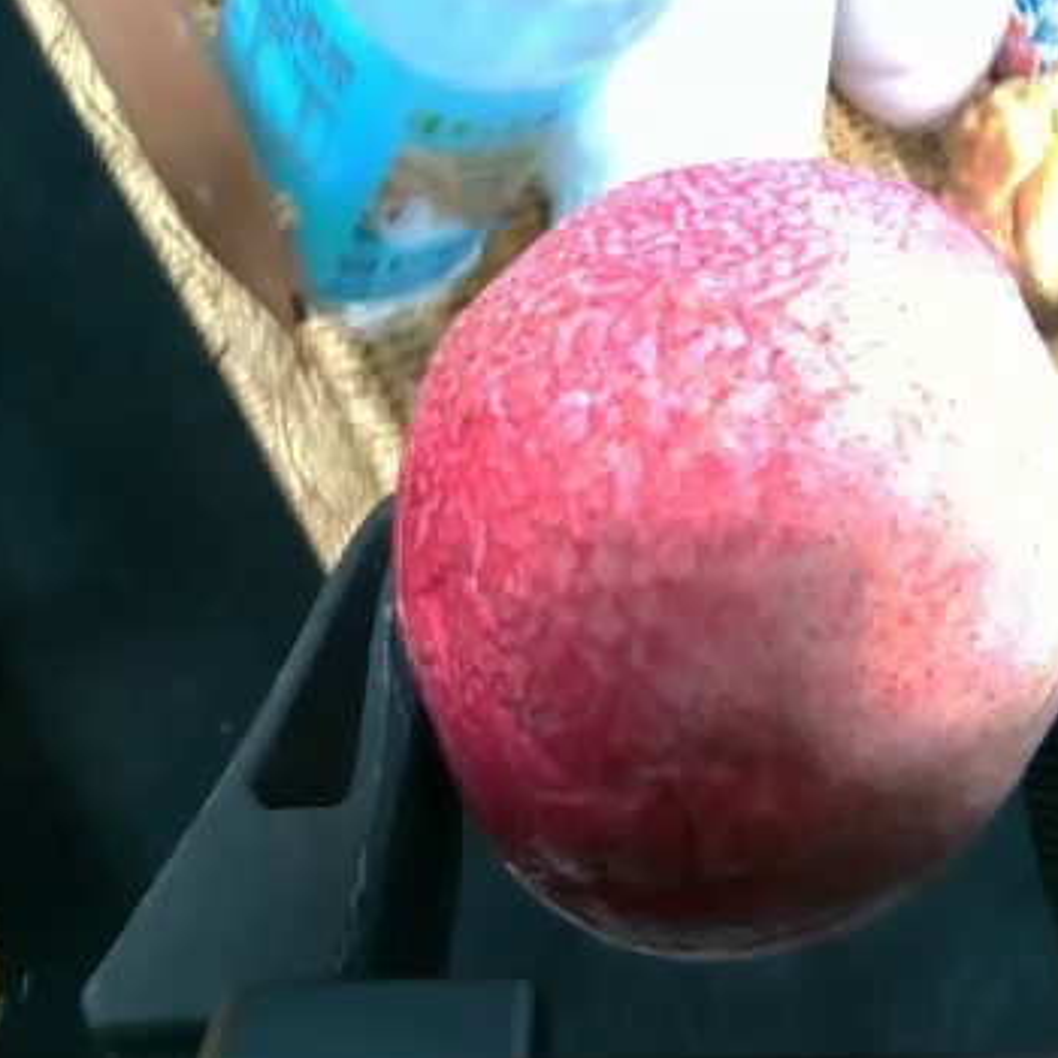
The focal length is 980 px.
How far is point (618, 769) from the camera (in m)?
0.075
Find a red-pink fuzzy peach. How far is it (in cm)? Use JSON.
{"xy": [745, 548], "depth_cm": 7.2}
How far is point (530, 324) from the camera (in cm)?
8.4
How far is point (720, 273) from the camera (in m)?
0.080
